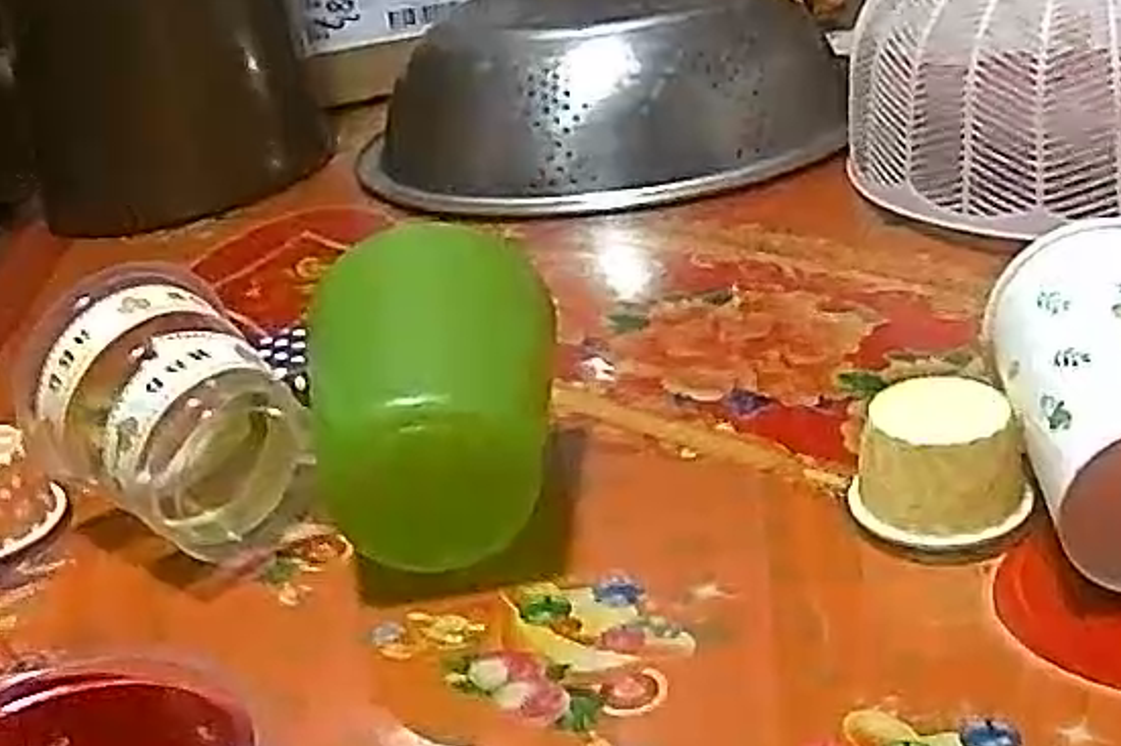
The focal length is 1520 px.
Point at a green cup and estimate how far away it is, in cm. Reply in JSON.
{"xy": [426, 320], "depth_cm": 39.3}
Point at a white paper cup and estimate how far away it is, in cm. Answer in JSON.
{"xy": [1105, 320], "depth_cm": 34.6}
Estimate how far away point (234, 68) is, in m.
0.696
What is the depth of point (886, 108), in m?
0.563
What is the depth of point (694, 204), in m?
0.622
